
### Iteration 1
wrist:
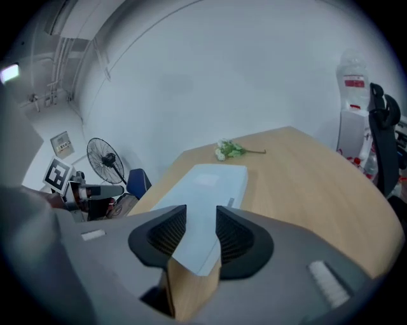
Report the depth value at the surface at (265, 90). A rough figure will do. 53 cm
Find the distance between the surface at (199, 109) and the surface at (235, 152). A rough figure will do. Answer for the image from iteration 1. 47 cm

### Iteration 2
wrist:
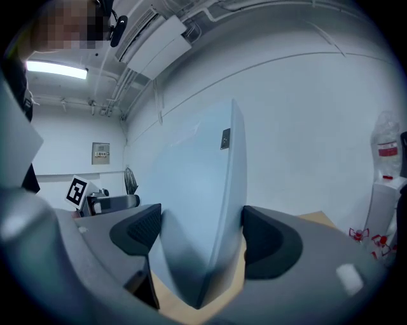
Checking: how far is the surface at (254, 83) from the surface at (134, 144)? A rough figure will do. 245 cm
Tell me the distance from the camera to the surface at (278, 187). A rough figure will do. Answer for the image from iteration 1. 26 cm
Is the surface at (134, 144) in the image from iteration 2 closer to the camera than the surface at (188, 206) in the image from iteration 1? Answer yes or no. no
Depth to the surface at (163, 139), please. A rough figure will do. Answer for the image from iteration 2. 134 cm
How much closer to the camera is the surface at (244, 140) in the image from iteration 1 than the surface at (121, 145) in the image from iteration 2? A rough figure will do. 159 cm
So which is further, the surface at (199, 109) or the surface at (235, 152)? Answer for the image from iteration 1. the surface at (199, 109)
